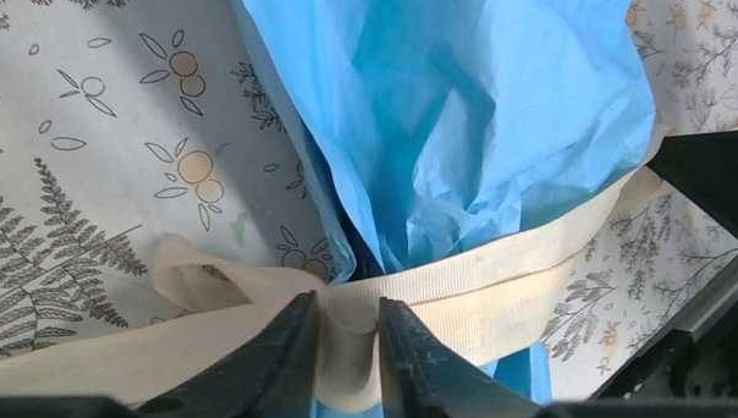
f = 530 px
1. Identify whichever of pixel column 179, row 31 and pixel column 413, row 207 lies farther from the camera.
[1] pixel column 413, row 207
[2] pixel column 179, row 31
[2]
2. In this picture, how far from the camera is pixel column 424, row 77?
[1] 20.3 inches
[2] 5.7 inches
[3] 10.8 inches
[2]
3. please estimate depth for pixel column 60, row 39
[1] 12.5 inches
[2] 6.7 inches
[2]
4. From this vantage point, how far off is pixel column 297, row 279?
[1] 6.8 inches
[2] 4.2 inches
[1]
